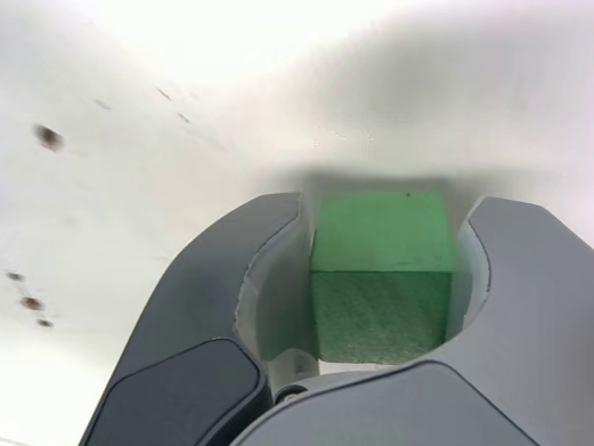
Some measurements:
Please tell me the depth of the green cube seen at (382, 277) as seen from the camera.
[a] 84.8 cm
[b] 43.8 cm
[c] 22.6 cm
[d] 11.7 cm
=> [d]
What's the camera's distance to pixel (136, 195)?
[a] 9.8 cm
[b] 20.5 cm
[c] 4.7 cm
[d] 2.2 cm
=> [b]
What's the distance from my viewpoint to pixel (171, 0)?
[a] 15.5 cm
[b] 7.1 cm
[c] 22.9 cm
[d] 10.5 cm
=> [a]
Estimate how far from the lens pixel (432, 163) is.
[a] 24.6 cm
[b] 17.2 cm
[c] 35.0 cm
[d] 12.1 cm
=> [b]
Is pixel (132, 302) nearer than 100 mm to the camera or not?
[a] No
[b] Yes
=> [a]
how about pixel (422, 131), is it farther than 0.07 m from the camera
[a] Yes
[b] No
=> [a]
